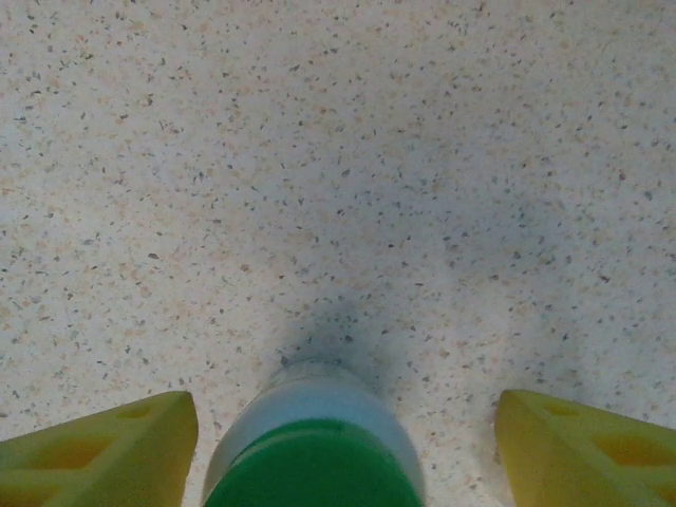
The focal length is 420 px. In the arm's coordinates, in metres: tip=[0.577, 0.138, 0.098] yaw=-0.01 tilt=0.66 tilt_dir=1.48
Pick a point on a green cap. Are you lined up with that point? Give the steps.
Green cap: pixel (312, 469)
Going straight down, the gripper lands at: (345, 411)
Offset right in the image ≈ -0.007 m
Offset up in the image ≈ -0.008 m
Image right, in the arm's axes = (cos(yaw), sin(yaw)) = (cos(-0.01), sin(-0.01)) = (1.000, -0.010)
Image up, in the arm's axes = (-sin(yaw), cos(yaw)) = (0.010, 1.000)
Move = offset right · image right + offset up · image up = -0.007 · (1.000, -0.010) + (-0.008) · (0.010, 1.000) = (-0.007, -0.008) m
Target = tip + move = (0.577, 0.138) + (-0.007, -0.008) = (0.570, 0.130) m
Length of the move = √((-0.007)² + (-0.008)²) = 0.011 m
Lined up (within 0.02 m)? 0.011 < 0.02, so yes
